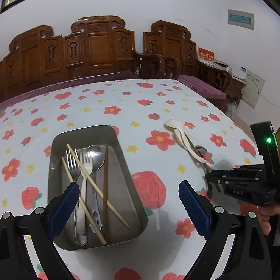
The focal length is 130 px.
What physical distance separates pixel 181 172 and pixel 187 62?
155.0 centimetres

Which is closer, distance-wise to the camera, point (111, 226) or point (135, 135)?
point (111, 226)

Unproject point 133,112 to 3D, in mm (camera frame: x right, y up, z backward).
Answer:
(-20, 86, -403)

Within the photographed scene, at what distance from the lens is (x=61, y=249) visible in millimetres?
118

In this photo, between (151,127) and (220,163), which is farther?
(151,127)

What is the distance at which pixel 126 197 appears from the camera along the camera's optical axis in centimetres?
20.2

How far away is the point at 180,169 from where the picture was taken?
25.7 centimetres

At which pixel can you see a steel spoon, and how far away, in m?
(95, 159), 0.235 m

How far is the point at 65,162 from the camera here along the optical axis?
234mm

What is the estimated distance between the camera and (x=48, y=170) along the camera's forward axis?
0.721 feet

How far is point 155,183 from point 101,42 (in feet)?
4.290

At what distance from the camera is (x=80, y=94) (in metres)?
0.497

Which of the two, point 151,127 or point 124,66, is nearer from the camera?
point 151,127

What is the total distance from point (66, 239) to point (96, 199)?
0.280ft

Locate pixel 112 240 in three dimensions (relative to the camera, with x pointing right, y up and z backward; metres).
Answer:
(-0.037, -0.145, -0.148)

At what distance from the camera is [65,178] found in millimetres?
211

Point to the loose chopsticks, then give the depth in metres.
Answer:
(98,191), 0.191 metres

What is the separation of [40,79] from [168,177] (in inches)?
53.60

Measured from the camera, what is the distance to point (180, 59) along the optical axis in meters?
1.296
